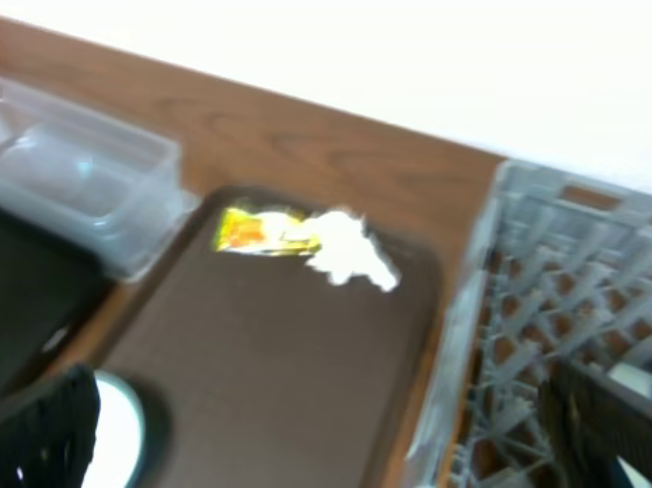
Q1. Measured only along the gripper's pointing direction, how far away from the fingertips is the black tray at (x=275, y=352) in inches? Answer in JSON.
A1. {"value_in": 11.8}

Q2. Left/right offset of the black tray at (x=275, y=352) with respect to the end effector in inches? Answer in JSON. Use signs: + is right.
A2. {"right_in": -1.6}

